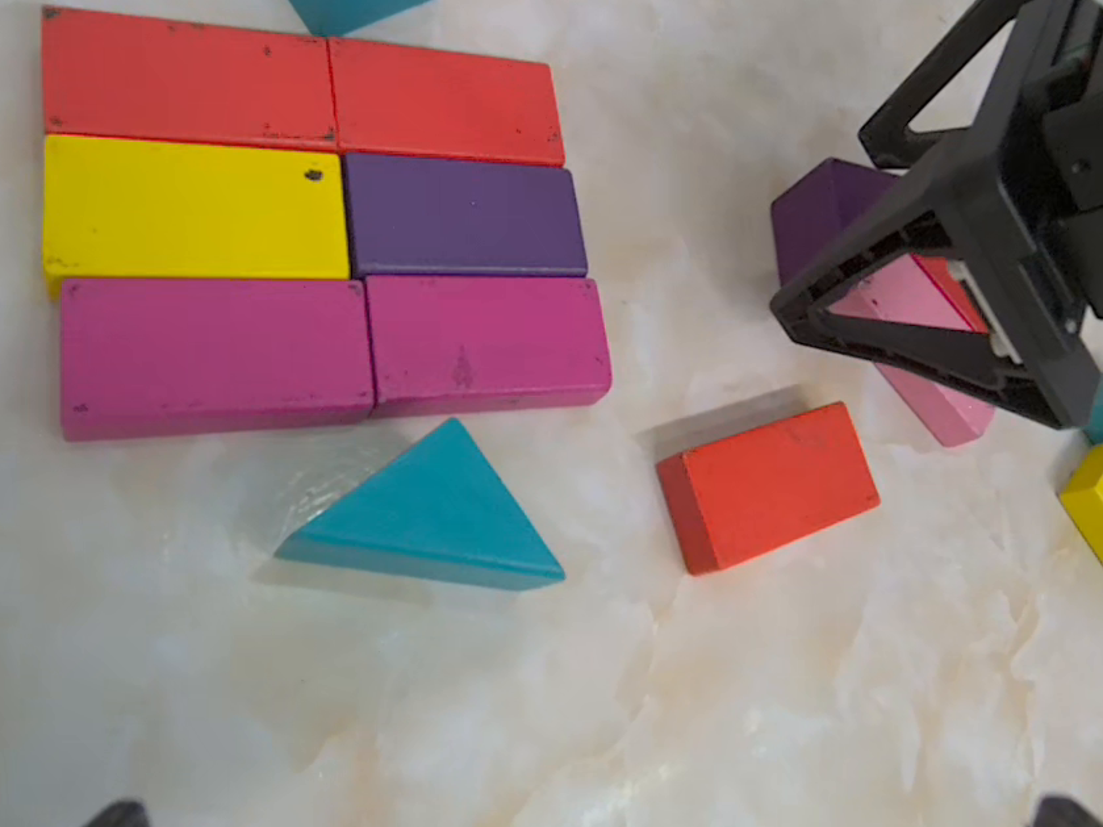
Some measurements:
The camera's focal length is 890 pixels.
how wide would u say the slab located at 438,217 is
roughly 2.8 centimetres
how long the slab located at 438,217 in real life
I'd say 5.9 centimetres.
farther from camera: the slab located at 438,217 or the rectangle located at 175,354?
The slab, it's more distant.
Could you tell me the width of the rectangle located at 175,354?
Best guess: 3.0 centimetres.
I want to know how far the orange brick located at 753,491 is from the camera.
23.3 centimetres.
